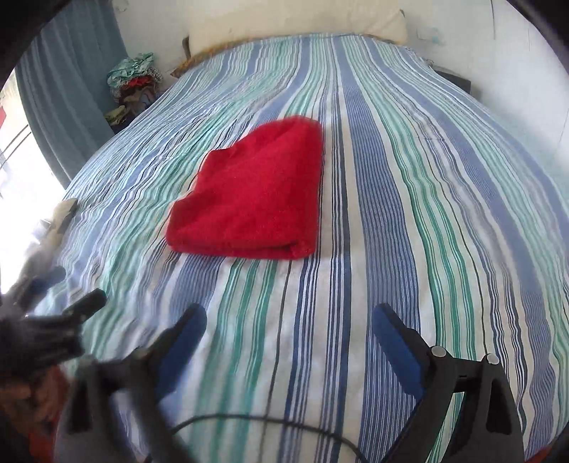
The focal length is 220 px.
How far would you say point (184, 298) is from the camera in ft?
0.674

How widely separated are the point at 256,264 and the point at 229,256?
0.028 m

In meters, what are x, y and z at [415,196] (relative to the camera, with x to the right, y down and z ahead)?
(0.155, -0.059, 0.230)

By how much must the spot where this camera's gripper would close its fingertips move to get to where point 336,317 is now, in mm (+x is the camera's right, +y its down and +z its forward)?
(39, 24, 42)

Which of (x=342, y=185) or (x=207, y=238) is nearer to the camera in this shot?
(x=207, y=238)

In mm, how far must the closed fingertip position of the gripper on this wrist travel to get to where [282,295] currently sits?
62

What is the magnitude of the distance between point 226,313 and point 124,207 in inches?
13.10

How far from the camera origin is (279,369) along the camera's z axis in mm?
154

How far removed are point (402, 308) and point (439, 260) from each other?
2.64 inches

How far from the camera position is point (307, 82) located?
63.5 cm

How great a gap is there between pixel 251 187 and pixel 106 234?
318mm

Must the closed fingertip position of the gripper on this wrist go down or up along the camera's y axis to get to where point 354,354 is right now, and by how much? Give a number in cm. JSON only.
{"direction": "down", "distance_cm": 5.0}

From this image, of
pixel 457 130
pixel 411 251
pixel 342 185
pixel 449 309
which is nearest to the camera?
pixel 449 309

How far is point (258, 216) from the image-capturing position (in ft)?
0.655

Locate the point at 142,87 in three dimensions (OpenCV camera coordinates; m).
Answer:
(-1.304, -1.392, 1.224)

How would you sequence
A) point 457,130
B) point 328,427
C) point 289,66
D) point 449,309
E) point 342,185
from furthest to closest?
point 289,66
point 457,130
point 342,185
point 449,309
point 328,427

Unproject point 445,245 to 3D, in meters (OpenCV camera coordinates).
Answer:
(0.167, 0.001, 0.189)

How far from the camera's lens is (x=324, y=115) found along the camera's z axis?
1.291ft

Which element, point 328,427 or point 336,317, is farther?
point 336,317

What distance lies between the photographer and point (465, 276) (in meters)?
0.162

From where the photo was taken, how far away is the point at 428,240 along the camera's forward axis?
194 mm

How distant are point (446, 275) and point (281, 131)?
29.8 centimetres

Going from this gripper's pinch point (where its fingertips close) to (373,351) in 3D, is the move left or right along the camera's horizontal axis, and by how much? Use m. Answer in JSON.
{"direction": "right", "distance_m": 0.066}

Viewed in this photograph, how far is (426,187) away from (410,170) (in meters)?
0.037

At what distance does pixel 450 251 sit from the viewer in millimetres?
182

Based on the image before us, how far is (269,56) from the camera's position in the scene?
94.3 centimetres

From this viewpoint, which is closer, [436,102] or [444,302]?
[444,302]
